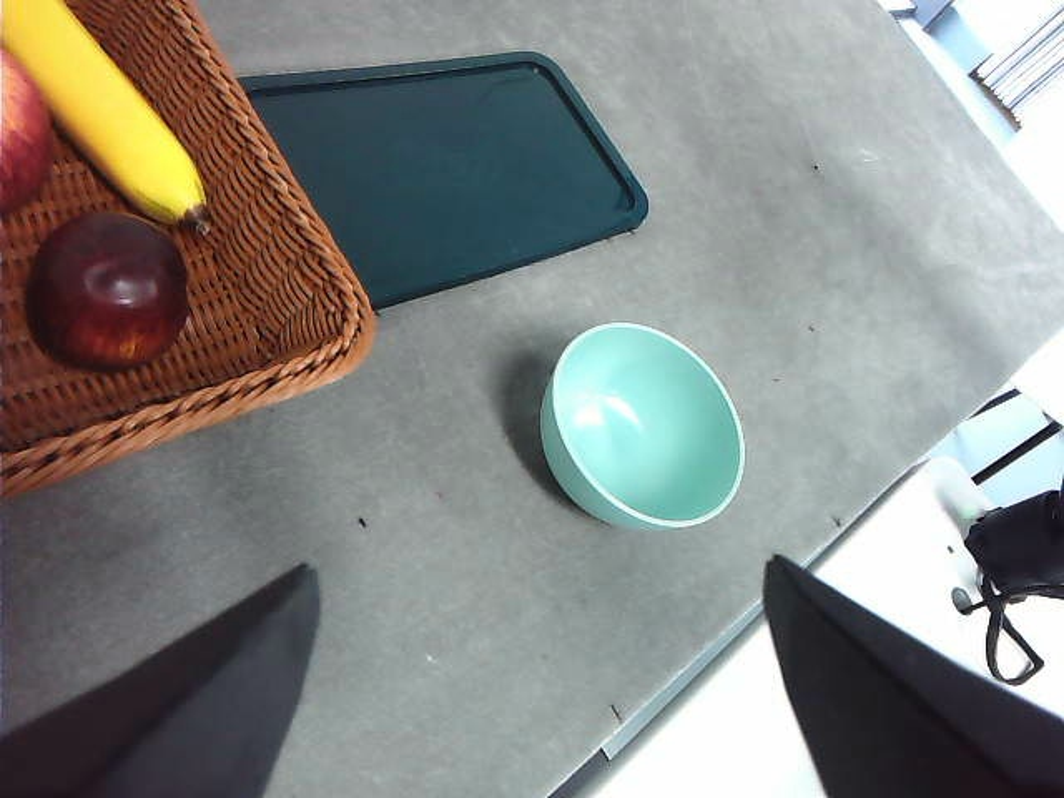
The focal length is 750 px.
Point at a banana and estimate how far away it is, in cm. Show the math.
Location: (90, 95)
Endpoints: (73, 141), (135, 90)
Size in the image = sqrt((135 - 73)^2 + (141 - 90)^2) = 80 px
True size: about 3.7 cm
Depth = focal length * true size / size in the image = 750 * 3.7 / 80 = 34.7 cm
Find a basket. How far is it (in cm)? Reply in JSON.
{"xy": [278, 325], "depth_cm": 37.3}
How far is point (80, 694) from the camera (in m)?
0.290
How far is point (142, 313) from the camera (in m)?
0.304
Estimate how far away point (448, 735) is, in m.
0.343
